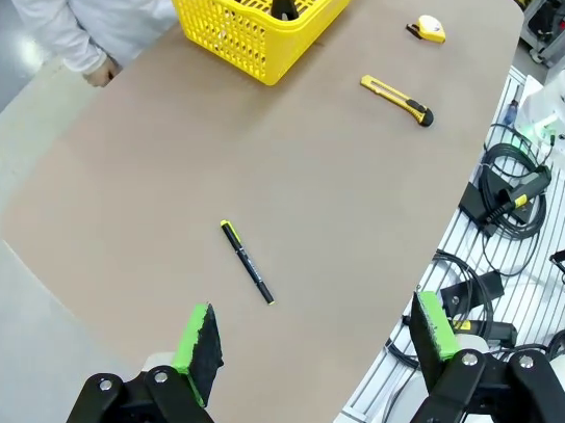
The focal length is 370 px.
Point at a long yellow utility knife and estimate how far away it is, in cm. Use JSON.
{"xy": [419, 111], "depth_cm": 62.6}
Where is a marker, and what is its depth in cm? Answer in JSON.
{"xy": [228, 229], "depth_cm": 51.9}
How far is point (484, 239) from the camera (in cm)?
75.2
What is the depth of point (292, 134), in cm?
58.6
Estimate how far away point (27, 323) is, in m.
1.232
